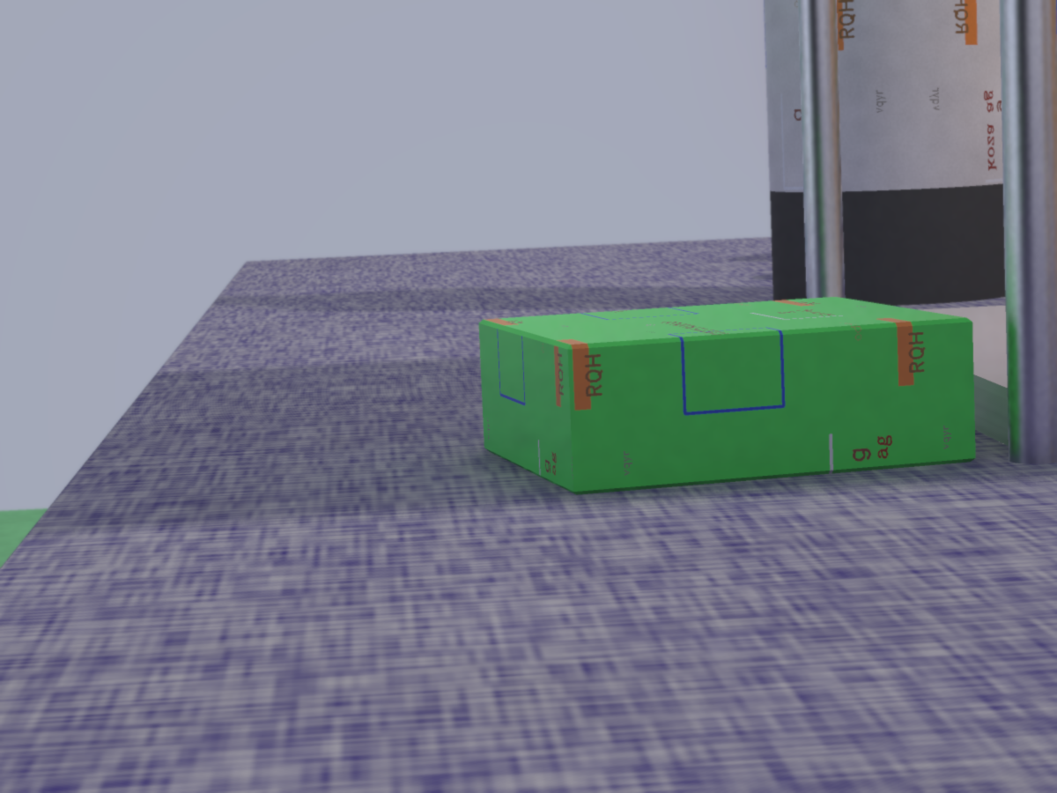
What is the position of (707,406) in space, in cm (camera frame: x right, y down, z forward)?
(3.4, 0.2, 46.6)

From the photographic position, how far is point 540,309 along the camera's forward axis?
0.903 metres

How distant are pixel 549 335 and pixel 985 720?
0.209m

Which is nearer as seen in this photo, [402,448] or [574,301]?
[402,448]

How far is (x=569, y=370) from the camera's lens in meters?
0.458

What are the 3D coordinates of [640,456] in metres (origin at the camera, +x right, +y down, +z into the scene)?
(0.021, 0.011, 0.463)

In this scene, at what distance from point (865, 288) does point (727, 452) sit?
1.310ft

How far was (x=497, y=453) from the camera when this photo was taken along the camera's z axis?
0.516 m

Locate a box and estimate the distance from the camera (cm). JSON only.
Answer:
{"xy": [727, 392], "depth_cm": 46.7}

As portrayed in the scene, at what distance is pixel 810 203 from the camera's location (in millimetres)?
685

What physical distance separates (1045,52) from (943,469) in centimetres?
8.2

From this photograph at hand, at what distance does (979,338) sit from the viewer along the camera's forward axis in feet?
1.981

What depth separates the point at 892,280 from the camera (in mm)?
853

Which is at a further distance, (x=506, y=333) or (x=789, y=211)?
(x=789, y=211)

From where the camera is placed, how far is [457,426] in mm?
573

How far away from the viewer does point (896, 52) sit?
844 mm
